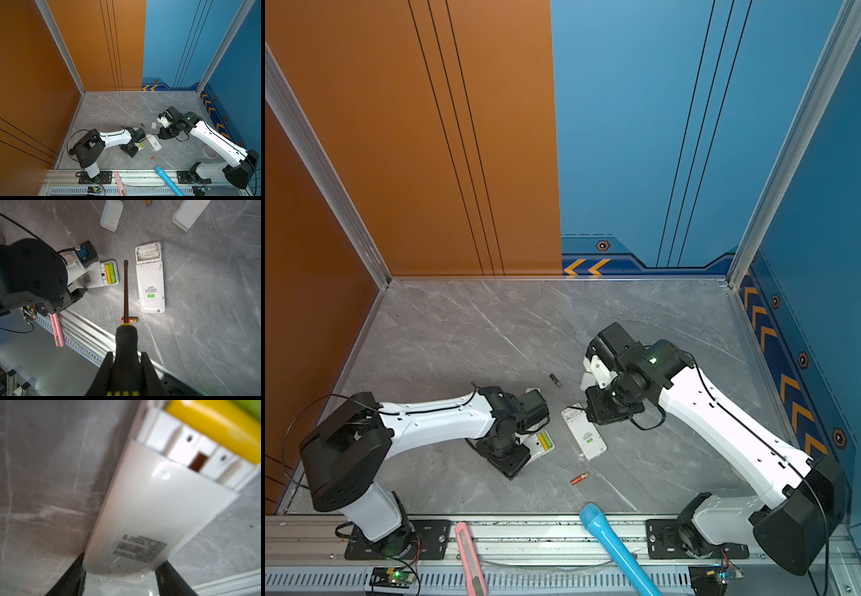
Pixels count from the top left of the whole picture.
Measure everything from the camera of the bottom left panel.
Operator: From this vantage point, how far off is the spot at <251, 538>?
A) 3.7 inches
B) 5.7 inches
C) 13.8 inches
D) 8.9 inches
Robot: A
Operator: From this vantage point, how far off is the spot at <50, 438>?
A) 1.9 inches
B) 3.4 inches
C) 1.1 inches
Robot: A
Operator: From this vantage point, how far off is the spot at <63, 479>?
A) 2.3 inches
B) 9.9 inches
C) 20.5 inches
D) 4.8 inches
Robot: A
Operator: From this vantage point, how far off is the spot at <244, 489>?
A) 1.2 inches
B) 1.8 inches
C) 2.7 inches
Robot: C
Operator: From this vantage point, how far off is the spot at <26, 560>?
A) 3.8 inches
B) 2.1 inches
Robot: A
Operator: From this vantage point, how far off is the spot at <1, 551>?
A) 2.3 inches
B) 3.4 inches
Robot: B
